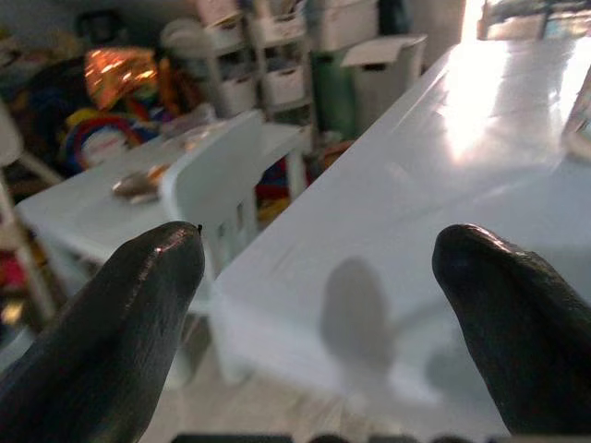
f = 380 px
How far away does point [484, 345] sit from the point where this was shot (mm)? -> I'd estimate 80 millimetres.
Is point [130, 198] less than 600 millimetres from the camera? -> nope
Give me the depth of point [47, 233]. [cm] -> Roughly 86.4 centimetres.
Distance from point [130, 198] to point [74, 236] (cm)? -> Around 14.0 centimetres.
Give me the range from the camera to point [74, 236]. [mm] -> I'd say 800 millimetres.
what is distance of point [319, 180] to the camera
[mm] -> About 279 millimetres.
